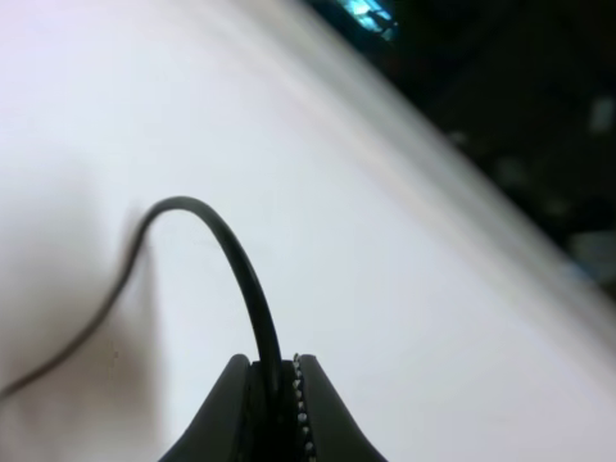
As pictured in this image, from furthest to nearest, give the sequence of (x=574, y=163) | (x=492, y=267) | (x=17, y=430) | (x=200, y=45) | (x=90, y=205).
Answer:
(x=574, y=163) > (x=17, y=430) > (x=492, y=267) > (x=90, y=205) > (x=200, y=45)

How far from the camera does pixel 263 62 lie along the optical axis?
18.0 centimetres

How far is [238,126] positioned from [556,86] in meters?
0.827

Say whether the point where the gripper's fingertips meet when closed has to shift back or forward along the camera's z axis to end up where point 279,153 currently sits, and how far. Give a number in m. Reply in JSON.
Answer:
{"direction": "forward", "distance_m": 0.096}

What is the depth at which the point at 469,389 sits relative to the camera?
9.89 inches

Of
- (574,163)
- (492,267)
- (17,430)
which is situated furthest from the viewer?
(574,163)

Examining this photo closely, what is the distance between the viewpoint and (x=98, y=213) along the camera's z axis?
0.202m

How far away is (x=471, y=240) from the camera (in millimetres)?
220

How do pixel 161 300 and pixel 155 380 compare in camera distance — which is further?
pixel 155 380

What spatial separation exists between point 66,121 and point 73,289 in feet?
0.306

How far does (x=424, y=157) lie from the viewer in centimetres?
22.2

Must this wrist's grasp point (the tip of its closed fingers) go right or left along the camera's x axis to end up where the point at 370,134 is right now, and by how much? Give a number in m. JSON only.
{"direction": "right", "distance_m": 0.038}

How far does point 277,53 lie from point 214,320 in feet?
0.466

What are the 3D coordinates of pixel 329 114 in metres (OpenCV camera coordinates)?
(0.009, -0.054, 0.195)

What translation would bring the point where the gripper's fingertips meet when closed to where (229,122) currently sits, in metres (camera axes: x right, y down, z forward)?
(-0.027, -0.082, 0.089)

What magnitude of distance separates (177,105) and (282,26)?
6.1 cm

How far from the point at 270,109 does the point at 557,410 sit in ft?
0.794

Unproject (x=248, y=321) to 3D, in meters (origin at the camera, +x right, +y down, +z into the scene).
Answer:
(-0.033, 0.050, 0.230)

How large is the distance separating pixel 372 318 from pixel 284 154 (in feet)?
0.335

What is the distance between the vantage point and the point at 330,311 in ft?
0.746

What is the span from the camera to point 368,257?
8.43 inches

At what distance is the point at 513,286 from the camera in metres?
0.228

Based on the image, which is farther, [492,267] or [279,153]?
[492,267]

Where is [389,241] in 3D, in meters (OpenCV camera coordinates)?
(0.040, 0.005, 0.211)

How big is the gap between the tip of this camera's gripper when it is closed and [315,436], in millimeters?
35

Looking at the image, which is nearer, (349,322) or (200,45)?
(200,45)

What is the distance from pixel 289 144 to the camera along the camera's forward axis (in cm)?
18.9
